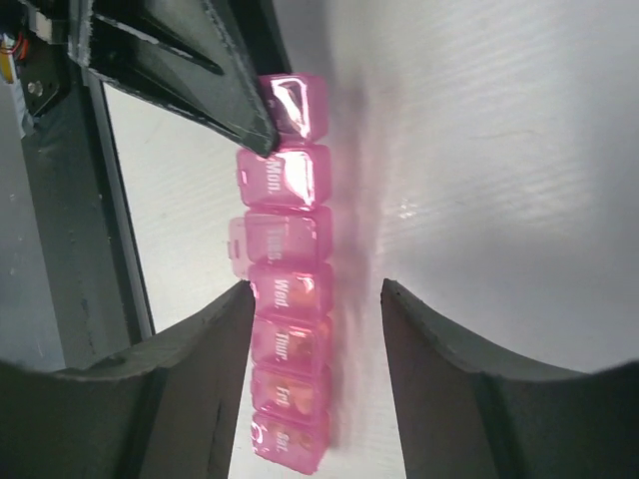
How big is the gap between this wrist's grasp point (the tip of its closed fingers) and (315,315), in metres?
0.041

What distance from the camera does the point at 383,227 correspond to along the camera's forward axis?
0.614ft

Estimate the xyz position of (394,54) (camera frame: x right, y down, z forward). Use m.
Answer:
(0.036, -0.085, 0.175)

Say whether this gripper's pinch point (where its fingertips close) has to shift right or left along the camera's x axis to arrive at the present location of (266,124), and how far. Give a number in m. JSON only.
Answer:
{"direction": "left", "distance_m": 0.019}

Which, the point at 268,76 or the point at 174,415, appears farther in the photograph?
the point at 268,76

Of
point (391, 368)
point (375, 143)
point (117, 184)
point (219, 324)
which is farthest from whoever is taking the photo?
point (117, 184)

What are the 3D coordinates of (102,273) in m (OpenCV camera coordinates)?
(-0.184, 0.028, 0.333)

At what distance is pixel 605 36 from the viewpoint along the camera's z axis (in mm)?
131

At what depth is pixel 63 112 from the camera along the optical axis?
0.339 m

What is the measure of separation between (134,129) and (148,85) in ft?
0.482

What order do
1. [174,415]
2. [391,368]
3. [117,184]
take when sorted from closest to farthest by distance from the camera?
[174,415], [391,368], [117,184]

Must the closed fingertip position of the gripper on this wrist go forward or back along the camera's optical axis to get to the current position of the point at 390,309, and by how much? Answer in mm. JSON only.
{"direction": "back", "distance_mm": 22}

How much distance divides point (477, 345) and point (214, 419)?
6.4 centimetres

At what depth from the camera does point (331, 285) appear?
0.636ft

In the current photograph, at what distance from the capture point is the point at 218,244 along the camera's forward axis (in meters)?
0.253

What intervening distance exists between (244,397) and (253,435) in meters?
0.042

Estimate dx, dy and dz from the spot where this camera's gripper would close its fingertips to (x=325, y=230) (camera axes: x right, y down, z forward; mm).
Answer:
(6, -23, 31)

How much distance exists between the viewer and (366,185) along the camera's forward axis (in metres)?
0.190

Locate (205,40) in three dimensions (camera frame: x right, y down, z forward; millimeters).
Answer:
(-42, -77, 146)

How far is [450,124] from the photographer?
0.165 meters

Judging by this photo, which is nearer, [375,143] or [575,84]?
[575,84]

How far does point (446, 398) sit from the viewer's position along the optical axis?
7.3 centimetres

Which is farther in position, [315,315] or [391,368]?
[315,315]

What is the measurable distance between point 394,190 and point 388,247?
0.028 meters

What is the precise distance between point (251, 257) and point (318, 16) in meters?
0.126

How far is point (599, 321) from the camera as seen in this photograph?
142 mm

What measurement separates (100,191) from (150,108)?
0.302 feet
